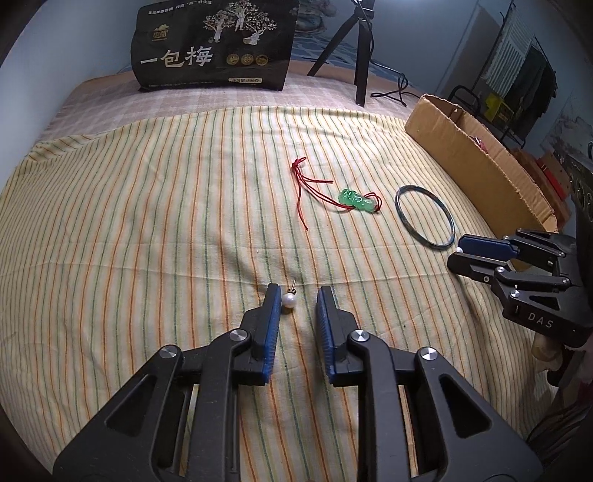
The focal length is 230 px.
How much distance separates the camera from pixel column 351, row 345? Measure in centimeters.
7.6 cm
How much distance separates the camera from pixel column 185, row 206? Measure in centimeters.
14.1 cm
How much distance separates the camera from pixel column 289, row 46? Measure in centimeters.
23.2 cm
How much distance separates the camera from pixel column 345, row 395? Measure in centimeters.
9.9 cm
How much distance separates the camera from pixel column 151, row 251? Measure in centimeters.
11.9 cm
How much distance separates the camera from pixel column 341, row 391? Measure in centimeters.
10.0 cm
